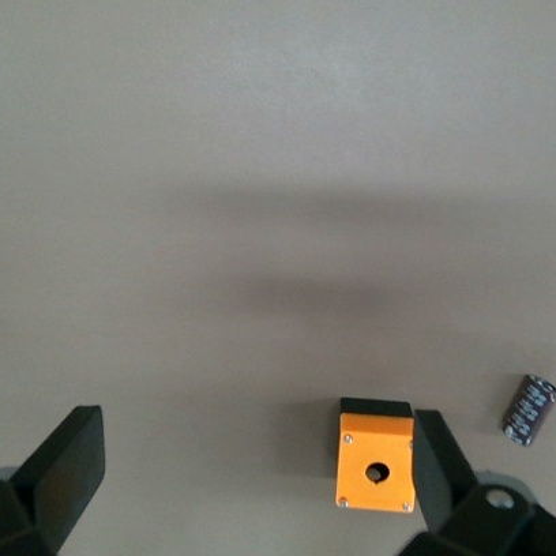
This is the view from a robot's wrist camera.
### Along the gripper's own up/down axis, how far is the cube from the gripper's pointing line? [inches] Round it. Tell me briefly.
8 inches down in the wrist view.

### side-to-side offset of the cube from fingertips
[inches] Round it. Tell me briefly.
Best guess: 3 inches to the right.

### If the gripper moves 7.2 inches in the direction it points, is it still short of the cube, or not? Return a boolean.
true

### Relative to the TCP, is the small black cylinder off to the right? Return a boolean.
true

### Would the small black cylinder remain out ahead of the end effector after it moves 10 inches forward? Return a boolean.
true

